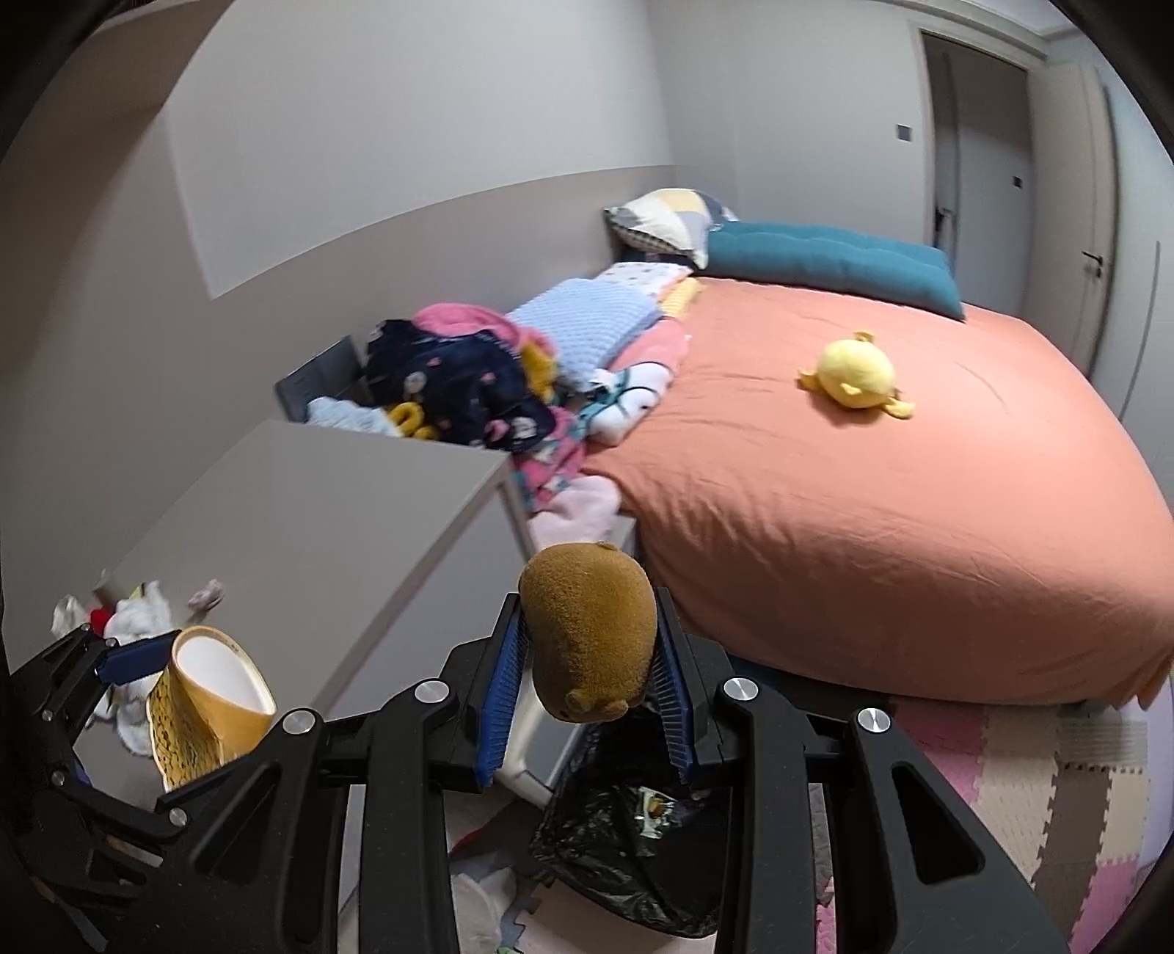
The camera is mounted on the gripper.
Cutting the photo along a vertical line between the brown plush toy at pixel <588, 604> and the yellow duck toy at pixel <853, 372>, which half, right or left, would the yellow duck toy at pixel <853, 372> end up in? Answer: Right.
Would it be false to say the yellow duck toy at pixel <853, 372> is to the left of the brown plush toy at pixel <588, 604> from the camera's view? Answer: Yes.
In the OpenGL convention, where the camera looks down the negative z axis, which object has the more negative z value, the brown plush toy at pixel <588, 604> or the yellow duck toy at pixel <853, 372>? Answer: The yellow duck toy.
